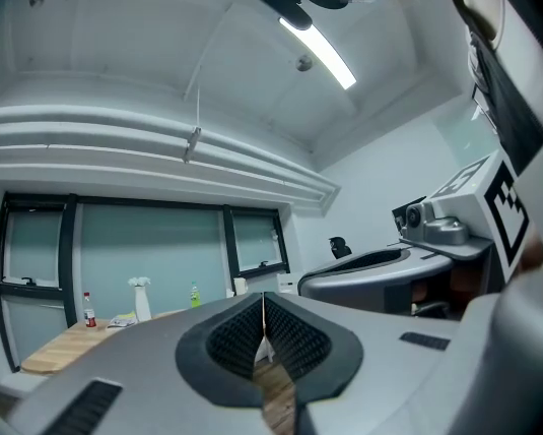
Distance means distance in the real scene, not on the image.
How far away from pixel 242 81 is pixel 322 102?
1.384m

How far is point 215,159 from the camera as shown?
4.200ft

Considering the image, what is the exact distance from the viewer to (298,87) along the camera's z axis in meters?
1.884

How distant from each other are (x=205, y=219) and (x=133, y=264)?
2.984 ft

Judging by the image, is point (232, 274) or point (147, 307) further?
point (232, 274)

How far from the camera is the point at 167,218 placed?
1.412 m

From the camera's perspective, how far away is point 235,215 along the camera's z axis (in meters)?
1.979

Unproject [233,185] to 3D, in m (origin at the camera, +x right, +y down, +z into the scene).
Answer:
(-0.434, -0.372, 1.715)

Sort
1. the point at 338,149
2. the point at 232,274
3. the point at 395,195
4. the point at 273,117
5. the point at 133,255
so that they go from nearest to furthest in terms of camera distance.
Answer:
1. the point at 133,255
2. the point at 232,274
3. the point at 395,195
4. the point at 273,117
5. the point at 338,149

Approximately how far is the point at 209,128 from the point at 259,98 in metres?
0.975

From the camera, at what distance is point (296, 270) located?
2.146 meters

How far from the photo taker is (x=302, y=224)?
2.362m

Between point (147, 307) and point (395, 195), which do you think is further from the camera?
point (395, 195)

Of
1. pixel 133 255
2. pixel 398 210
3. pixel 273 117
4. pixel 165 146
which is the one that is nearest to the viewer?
pixel 165 146

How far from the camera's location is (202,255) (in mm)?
1562

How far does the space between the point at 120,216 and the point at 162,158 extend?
0.713m

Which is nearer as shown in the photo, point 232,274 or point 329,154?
point 232,274

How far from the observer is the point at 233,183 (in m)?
1.709

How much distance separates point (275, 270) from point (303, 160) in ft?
7.041

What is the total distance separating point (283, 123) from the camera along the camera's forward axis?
2.519 m

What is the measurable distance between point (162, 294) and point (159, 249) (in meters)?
0.435

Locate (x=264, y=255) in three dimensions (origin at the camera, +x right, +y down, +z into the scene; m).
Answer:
(-0.096, 0.539, 2.126)

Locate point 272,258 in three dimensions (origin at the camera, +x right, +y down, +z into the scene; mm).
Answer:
(19, 602, 2204)
